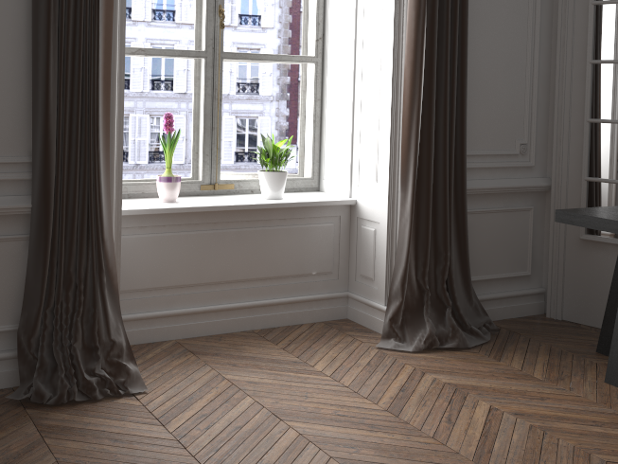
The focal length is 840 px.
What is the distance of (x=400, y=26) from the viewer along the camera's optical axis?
437 cm

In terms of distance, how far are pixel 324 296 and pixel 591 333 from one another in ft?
4.87

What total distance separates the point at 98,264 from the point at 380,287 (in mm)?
1661

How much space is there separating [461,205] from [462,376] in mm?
1001

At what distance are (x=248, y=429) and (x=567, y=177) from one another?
2602 millimetres

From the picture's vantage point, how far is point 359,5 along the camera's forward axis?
15.2 feet

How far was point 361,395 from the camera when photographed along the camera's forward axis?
3733 millimetres

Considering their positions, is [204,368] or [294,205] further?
[294,205]

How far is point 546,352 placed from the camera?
14.6 ft

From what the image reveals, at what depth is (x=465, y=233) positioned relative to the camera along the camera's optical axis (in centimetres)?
464

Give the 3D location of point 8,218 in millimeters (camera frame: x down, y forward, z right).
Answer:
(-55, 3523, -1277)

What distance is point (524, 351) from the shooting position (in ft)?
14.6

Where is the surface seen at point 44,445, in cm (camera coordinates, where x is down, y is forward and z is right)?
(76, 309, -95)

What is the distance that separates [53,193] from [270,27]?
4.61 meters

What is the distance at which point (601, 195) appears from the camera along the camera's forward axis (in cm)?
483

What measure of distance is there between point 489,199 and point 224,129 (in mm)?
3435

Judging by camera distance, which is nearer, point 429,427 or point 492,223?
point 429,427

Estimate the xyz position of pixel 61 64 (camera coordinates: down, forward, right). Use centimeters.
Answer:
(-70, 343, -104)

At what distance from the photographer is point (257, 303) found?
4601 mm

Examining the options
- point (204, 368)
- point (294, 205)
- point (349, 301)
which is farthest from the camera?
point (349, 301)

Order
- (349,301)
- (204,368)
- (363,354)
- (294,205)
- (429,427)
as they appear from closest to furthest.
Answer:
(429,427), (204,368), (363,354), (294,205), (349,301)

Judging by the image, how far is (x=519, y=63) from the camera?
486 centimetres

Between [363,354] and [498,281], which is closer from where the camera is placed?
[363,354]
